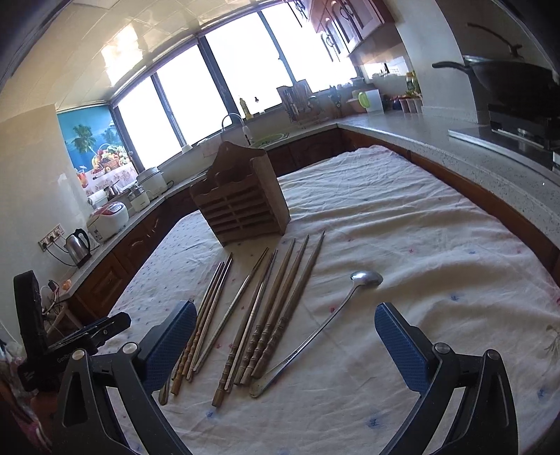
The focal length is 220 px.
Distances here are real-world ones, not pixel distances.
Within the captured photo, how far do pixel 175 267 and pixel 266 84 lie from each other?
2.00 metres

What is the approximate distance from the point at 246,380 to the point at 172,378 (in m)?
0.10

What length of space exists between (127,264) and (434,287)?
4.695ft

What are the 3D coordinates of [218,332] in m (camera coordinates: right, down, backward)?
(-0.079, 0.110, -0.233)

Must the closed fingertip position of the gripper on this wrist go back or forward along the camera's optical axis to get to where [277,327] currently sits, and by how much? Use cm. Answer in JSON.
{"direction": "forward", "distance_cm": 7.8}

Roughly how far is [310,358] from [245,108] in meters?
2.01

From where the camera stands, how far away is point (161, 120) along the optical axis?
1.84 meters

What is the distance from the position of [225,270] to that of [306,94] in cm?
165.4

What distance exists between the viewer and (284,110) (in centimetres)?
165.5

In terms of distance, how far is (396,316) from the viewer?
8.6cm

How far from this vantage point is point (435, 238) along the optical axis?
0.728ft

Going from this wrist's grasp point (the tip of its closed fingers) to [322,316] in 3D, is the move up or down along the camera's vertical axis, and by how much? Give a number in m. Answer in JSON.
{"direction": "down", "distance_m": 0.040}

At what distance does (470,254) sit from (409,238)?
0.09 meters

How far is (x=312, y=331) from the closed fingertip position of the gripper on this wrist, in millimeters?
86

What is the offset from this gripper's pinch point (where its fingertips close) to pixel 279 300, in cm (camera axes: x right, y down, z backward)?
(-0.7, 3.2, -11.2)

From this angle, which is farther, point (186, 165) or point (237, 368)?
point (186, 165)

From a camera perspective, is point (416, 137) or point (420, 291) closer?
point (420, 291)

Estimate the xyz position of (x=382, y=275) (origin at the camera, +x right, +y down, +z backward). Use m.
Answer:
(0.106, 0.038, -0.215)

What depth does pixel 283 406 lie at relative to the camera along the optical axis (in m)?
0.14

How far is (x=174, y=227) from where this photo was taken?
28.95 inches

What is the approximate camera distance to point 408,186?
0.34 meters

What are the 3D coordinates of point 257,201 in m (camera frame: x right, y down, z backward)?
(-0.044, -0.064, -0.348)

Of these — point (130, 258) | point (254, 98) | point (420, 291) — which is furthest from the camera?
point (254, 98)

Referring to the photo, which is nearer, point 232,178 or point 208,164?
point 232,178

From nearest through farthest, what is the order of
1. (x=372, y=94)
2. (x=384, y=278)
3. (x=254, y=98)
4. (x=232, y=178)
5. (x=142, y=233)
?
(x=384, y=278)
(x=232, y=178)
(x=372, y=94)
(x=142, y=233)
(x=254, y=98)

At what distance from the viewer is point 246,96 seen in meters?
1.75

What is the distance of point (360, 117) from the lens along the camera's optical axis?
1.16 meters
